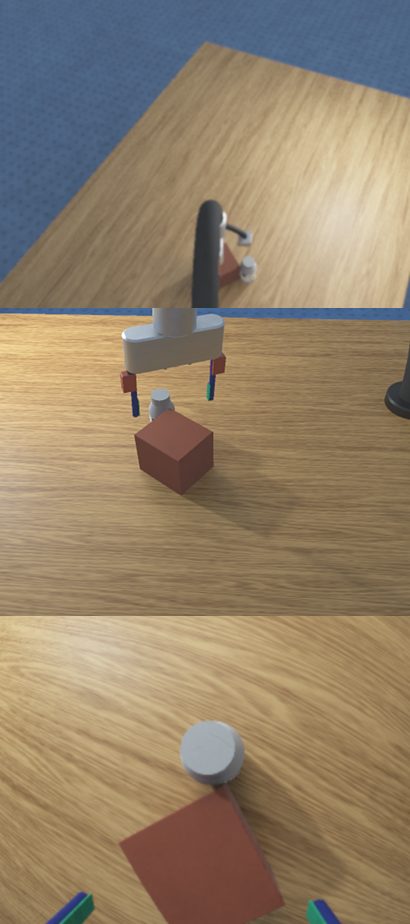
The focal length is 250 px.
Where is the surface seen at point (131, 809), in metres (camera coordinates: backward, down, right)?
(-0.237, 0.038, -0.072)

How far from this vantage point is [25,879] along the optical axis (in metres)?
0.25

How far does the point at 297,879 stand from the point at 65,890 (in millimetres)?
266

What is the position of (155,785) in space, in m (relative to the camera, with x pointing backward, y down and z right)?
(-0.235, 0.015, -0.047)

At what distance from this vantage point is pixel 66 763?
248 millimetres

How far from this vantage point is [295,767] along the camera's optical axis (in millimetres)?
220

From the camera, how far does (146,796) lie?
0.23 meters

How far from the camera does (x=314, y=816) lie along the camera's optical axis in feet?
0.71

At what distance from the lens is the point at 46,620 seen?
0.866 ft

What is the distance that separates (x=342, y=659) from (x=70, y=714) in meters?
0.30

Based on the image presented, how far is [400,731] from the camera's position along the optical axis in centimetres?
20.7

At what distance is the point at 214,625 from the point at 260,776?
163mm

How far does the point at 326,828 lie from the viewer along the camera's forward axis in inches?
8.42

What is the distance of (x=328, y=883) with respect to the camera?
0.691 ft

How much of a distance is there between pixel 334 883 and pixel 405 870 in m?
0.09

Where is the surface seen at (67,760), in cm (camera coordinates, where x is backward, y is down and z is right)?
(-24.8, -1.3, -15.0)
